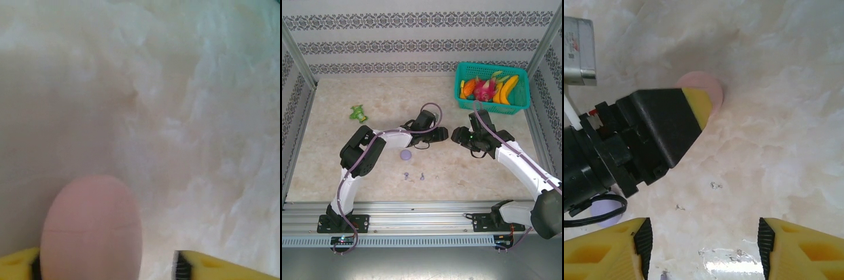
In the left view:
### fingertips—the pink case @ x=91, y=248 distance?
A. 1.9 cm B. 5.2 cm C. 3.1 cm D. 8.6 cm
A

